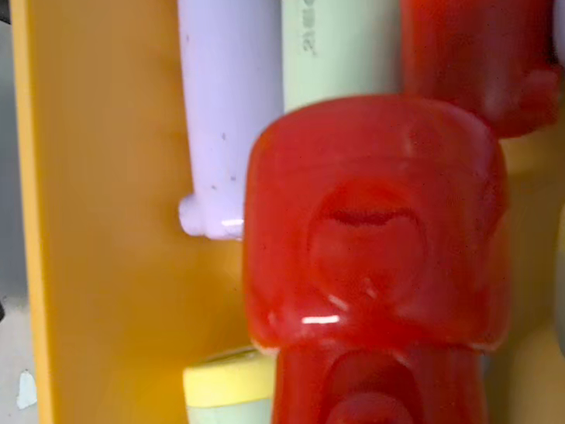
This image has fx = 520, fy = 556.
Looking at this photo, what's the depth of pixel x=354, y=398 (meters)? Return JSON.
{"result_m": 0.065}
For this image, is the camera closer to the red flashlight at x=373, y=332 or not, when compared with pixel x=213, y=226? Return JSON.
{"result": true}
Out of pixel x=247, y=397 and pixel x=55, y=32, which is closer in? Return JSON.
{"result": "pixel x=247, y=397"}
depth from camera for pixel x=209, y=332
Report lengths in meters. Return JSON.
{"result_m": 0.177}
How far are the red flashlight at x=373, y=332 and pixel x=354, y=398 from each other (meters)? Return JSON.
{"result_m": 0.008}
